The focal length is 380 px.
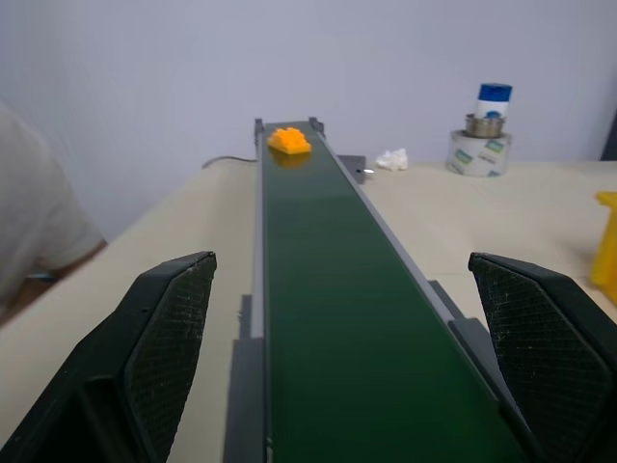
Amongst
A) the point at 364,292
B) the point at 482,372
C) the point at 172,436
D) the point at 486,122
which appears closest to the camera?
the point at 172,436

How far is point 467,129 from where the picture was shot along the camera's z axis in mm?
609

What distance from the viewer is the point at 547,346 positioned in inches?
2.81

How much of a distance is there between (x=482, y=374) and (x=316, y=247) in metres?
0.10

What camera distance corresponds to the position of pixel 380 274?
0.17 metres

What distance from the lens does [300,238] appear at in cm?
20.9

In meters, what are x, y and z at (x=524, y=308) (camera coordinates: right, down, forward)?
(0.046, 0.016, 0.080)

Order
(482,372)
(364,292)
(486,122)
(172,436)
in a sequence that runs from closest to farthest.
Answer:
(172,436) < (482,372) < (364,292) < (486,122)

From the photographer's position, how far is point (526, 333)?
7.8 cm

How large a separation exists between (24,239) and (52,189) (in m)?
0.09

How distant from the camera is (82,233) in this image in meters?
0.68

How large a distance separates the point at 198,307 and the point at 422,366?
0.247ft

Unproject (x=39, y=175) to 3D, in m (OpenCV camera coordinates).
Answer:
(-0.409, -0.087, 0.576)

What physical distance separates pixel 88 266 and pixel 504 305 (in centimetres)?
37.1

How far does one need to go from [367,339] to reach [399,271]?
49 millimetres

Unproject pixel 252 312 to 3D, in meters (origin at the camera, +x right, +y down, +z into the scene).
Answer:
(-0.022, 0.032, 0.153)

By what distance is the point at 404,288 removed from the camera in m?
0.16

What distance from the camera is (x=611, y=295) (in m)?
0.30

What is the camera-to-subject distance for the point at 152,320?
2.60 inches

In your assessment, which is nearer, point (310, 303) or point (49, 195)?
point (310, 303)

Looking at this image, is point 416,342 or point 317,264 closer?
point 416,342

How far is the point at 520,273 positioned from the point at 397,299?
0.252 feet

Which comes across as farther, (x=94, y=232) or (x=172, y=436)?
(x=94, y=232)
